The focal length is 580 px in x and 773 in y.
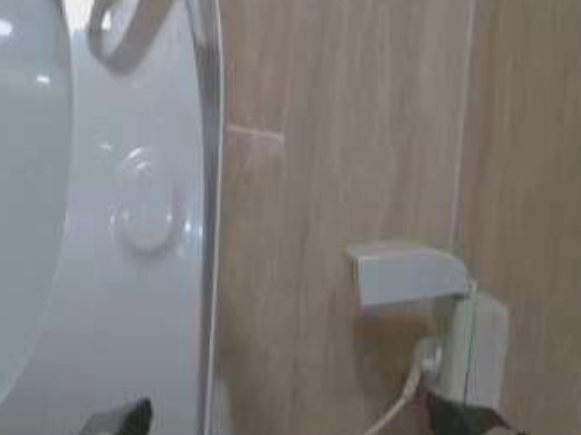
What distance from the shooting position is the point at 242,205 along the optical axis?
2.208 feet

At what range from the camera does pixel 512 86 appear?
2.075ft

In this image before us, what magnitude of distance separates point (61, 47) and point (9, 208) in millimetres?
93

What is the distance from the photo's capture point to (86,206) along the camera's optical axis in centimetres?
31.9

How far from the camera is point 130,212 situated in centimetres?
32.0

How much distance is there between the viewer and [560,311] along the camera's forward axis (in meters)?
0.506

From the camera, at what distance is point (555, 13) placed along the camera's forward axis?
56.6 centimetres

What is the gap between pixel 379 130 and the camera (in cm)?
70.0

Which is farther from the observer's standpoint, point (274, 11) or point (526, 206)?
point (274, 11)

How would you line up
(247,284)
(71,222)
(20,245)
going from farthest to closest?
(247,284) → (20,245) → (71,222)

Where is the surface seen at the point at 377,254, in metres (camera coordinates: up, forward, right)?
(-0.032, 0.636, 0.096)

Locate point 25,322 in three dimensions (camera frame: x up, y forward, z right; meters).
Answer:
(-0.053, 0.381, -0.179)

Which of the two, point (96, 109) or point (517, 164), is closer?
point (96, 109)

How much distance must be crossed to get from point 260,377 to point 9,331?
33.6 cm

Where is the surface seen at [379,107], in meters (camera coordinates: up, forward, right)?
(0.099, 0.702, 0.108)

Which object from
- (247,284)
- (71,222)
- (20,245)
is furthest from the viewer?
(247,284)

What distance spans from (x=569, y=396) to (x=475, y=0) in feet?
1.306

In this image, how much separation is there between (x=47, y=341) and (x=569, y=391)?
0.407 metres

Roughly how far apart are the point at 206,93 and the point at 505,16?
445mm

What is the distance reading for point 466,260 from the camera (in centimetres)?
69.1

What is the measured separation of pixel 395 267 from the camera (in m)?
0.629

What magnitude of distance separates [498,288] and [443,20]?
261mm

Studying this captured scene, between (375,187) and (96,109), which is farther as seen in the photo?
(375,187)
